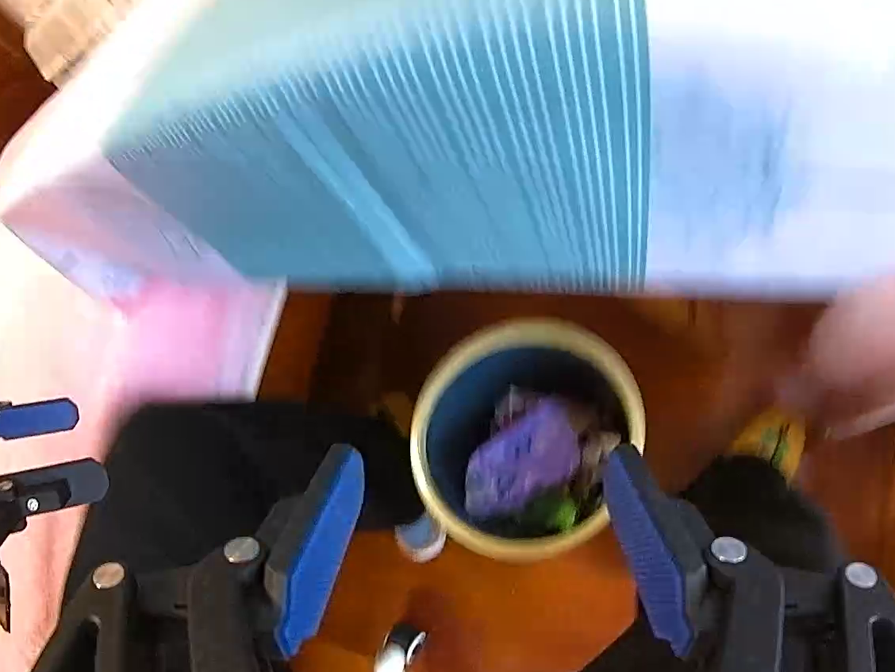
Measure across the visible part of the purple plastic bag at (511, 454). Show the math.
Actual span ≈ 8.4 cm
Edges: (496, 433), (541, 493)
Span in the image = √((541 − 496)² + (493 − 433)²) = 75 px
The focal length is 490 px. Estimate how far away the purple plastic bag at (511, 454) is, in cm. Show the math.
Depth = focal length × actual span ÷ span in the image = 490 × 8.4 ÷ 75 = 54.9 cm
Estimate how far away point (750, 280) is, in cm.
19.7
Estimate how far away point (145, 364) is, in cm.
39.8
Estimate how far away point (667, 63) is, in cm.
10.4
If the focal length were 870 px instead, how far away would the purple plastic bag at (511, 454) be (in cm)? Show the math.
Depth = focal length × actual span ÷ span in the image = 870 × 8.4 ÷ 75 = 97.4 cm
